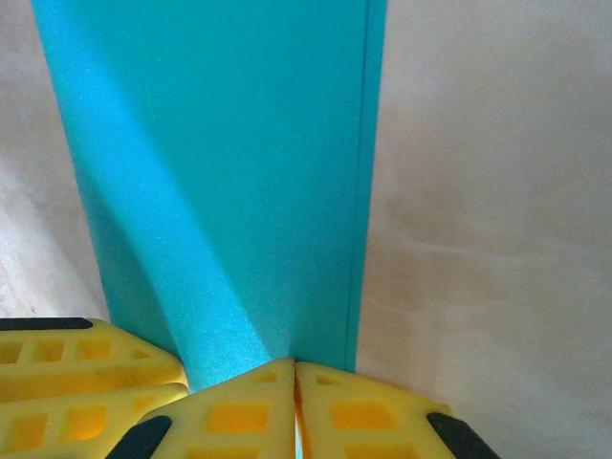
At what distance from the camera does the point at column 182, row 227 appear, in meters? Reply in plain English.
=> By my estimate, the point at column 182, row 227 is 0.092 m from the camera.
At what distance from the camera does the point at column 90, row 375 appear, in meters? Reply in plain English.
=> By my estimate, the point at column 90, row 375 is 0.107 m from the camera.
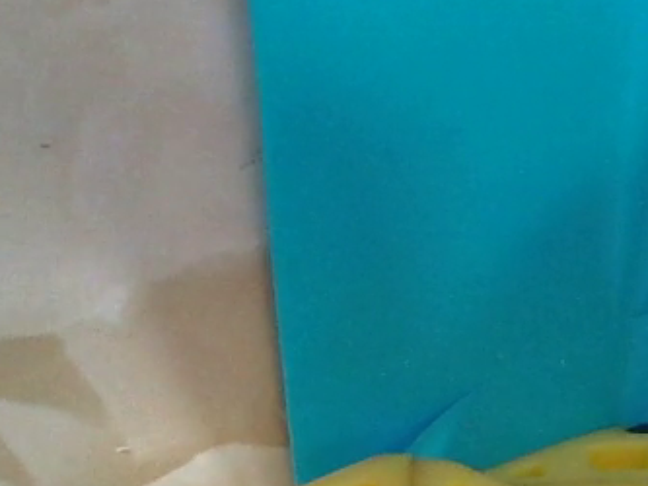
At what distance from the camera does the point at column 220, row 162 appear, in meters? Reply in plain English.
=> By my estimate, the point at column 220, row 162 is 0.080 m from the camera.
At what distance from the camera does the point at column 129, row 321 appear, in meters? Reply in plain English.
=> By my estimate, the point at column 129, row 321 is 0.082 m from the camera.
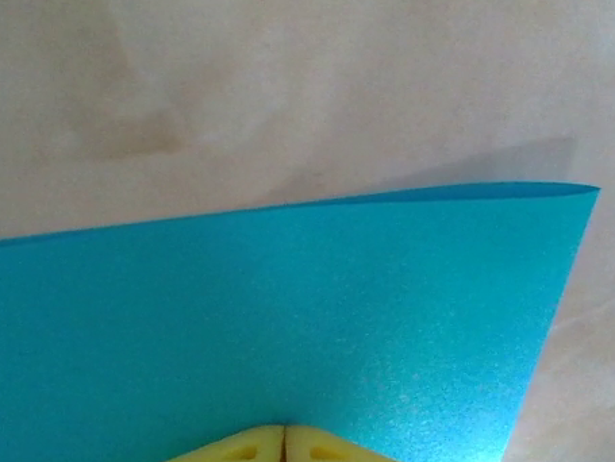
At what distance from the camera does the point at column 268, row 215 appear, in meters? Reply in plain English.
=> By my estimate, the point at column 268, row 215 is 0.070 m from the camera.
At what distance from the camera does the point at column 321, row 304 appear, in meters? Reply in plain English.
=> By my estimate, the point at column 321, row 304 is 0.080 m from the camera.
